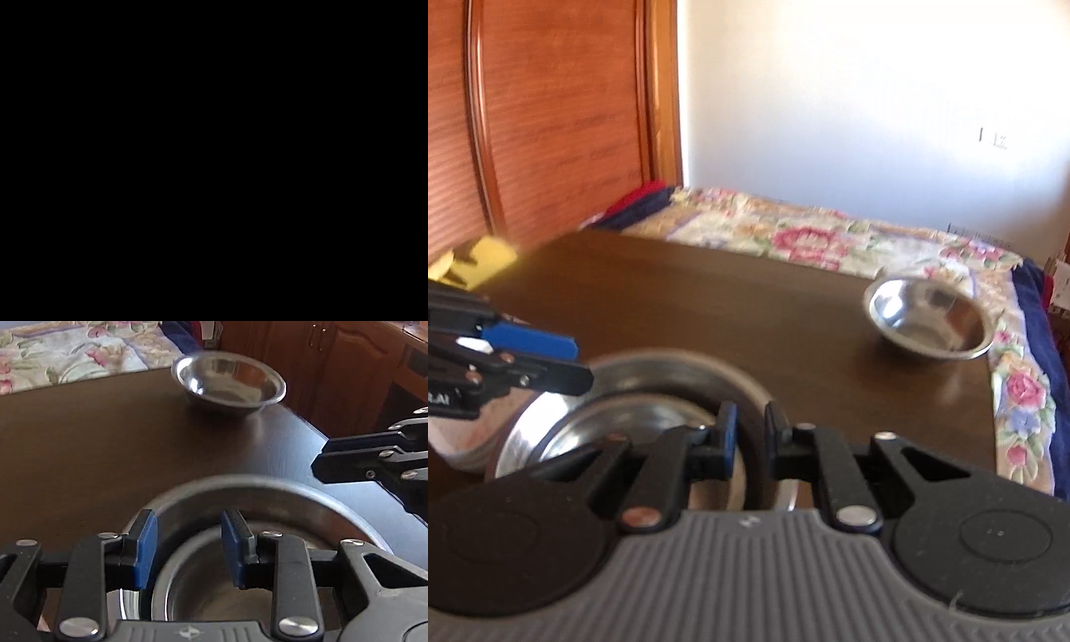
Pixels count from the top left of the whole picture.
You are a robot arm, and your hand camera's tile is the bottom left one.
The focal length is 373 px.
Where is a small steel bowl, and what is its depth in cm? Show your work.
Position in the image: (228, 383)
Opposite edges: (171, 370), (284, 395)
Size in the image = √((284 − 171)² + (395 − 370)²) = 116 px
Real size ≈ 13.2 cm
Depth = focal length × real size ÷ size in the image = 373 × 13.2 ÷ 116 = 42.4 cm
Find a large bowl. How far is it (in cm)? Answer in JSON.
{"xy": [267, 490], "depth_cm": 21.6}
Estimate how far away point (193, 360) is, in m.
0.453
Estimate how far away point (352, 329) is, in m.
1.302
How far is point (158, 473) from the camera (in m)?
0.332
